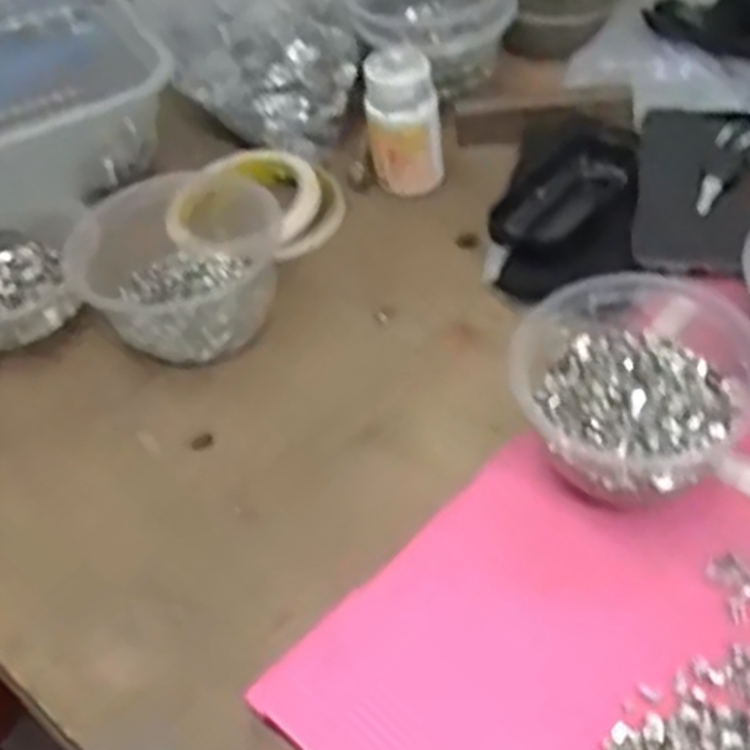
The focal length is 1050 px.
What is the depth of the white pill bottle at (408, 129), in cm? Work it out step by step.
Edges: (396, 45), (409, 196)
Real span: about 9.6 cm
Span in pixels = sqrt((409 - 396)^2 + (196 - 45)^2) = 152 px
Distance = focal length * real span / span in pixels = 1050 * 9.6 / 152 = 66.3 cm
